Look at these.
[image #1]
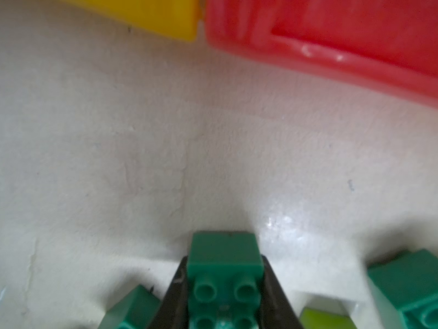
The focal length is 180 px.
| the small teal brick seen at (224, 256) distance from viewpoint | 0.082 m |
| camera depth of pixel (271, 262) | 0.103 m |
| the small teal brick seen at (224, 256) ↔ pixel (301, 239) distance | 0.045 m |
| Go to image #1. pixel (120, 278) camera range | 0.106 m |
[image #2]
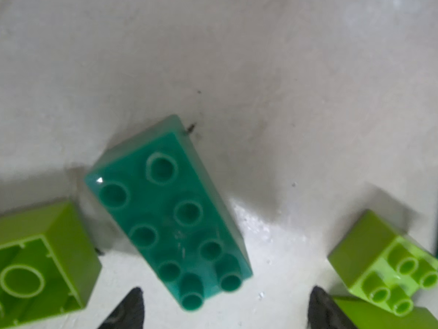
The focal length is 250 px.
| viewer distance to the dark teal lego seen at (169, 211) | 0.084 m |
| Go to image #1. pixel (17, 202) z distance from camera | 0.094 m |
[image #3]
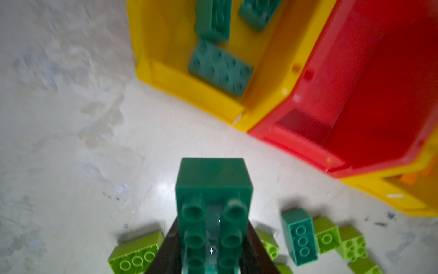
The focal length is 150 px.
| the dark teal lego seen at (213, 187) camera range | 0.061 m |
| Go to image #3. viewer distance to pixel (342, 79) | 0.188 m |
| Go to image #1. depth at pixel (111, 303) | 0.112 m |
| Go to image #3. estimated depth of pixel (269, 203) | 0.214 m |
